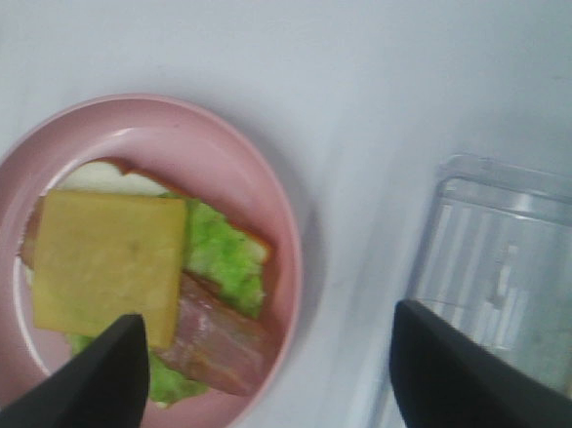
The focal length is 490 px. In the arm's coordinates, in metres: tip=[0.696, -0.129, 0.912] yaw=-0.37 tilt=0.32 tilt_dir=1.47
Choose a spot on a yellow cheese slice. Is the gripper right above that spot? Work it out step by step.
Yellow cheese slice: at (108, 252)
Where the gripper would land: (277, 254)
Gap right in the picture ~ -0.092 m
Gap up in the picture ~ 0.002 m
Picture right, in the arm's axes = (cos(yaw), sin(yaw)) = (cos(-0.37), sin(-0.37)) = (0.932, -0.362)
Picture up, in the arm's axes = (-sin(yaw), cos(yaw)) = (0.362, 0.932)
Move = gap right * picture right + gap up * picture up = -0.092 * (0.932, -0.362) + 0.002 * (0.362, 0.932) = (-0.085, 0.035) m
Target = tip + move = (0.696, -0.129) + (-0.085, 0.035) = (0.611, -0.094) m
Length of the move = sqrt((-0.085)**2 + 0.035**2) = 0.092 m
Lined up (within 0.02 m)? 0.092 >= 0.02, so no
